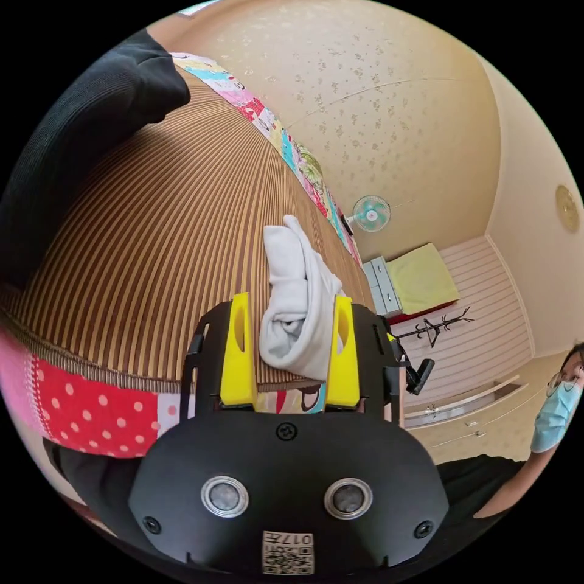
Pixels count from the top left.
Please report the distance between the lens and the surface at (384, 246). Use inches.

97.6in

Please report the distance between the lens and the surface at (289, 174). Use inches.

27.1in

Please report the distance between the lens and the surface at (270, 230). Use inches.

12.7in

Please report the distance between the lens and the surface at (257, 167). Use inches.

17.0in

